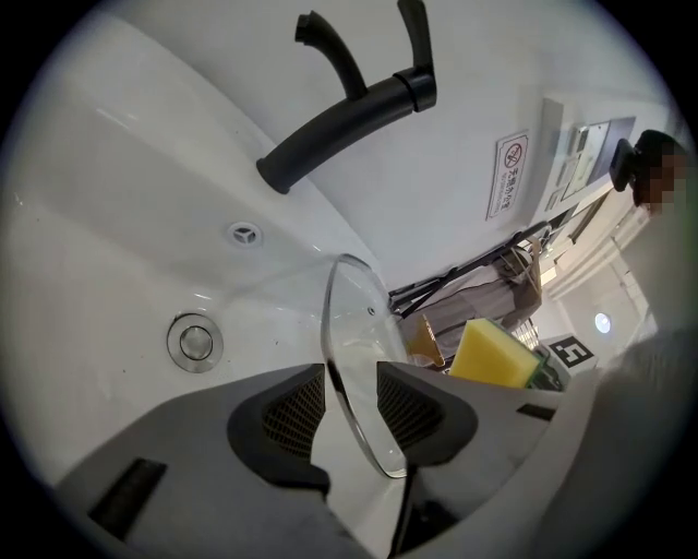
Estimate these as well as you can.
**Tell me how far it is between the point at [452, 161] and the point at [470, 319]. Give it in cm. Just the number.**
70

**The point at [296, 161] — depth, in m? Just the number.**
0.13

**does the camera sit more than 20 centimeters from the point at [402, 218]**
yes

